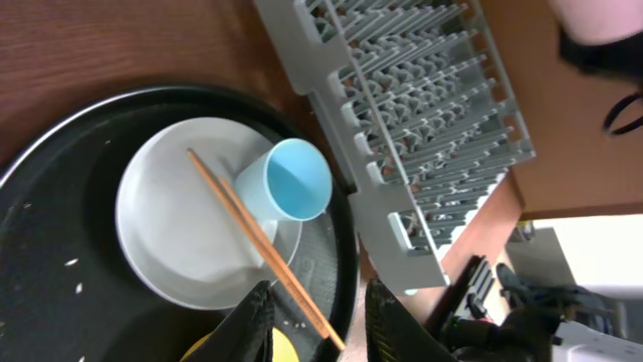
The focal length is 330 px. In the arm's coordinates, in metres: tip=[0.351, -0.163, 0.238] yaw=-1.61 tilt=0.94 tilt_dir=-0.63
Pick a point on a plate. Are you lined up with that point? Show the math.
Plate: at (193, 256)
Going straight down, the gripper lands at: (152, 281)
Error right in the image ≈ 0.036 m
Error up in the image ≈ 0.022 m
Image right, in the arm's axes = (cos(yaw), sin(yaw)) = (cos(-1.61), sin(-1.61)) = (-0.039, -0.999)
Image up, in the arm's axes = (-sin(yaw), cos(yaw)) = (0.999, -0.039)
Move = error right * image right + error up * image up = 0.036 * (-0.039, -0.999) + 0.022 * (0.999, -0.039) = (0.021, -0.037) m
Target = tip + move = (0.351, -0.163) + (0.021, -0.037) = (0.372, -0.200) m
Distance to move = sqrt(0.021^2 + (-0.037)^2) = 0.043 m
Lined up (within 0.02 m)? 0.043 >= 0.02, so no
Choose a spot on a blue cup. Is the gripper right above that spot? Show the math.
Blue cup: at (284, 184)
Going straight down, the gripper lands at: (152, 281)
Error right in the image ≈ 0.099 m
Error up in the image ≈ 0.093 m
Image right, in the arm's axes = (cos(yaw), sin(yaw)) = (cos(-1.61), sin(-1.61)) = (-0.039, -0.999)
Image up, in the arm's axes = (-sin(yaw), cos(yaw)) = (0.999, -0.039)
Move = error right * image right + error up * image up = 0.099 * (-0.039, -0.999) + 0.093 * (0.999, -0.039) = (0.089, -0.103) m
Target = tip + move = (0.351, -0.163) + (0.089, -0.103) = (0.440, -0.266) m
Distance to move = sqrt(0.089^2 + (-0.103)^2) = 0.136 m
Lined up (within 0.02 m)? 0.136 >= 0.02, so no
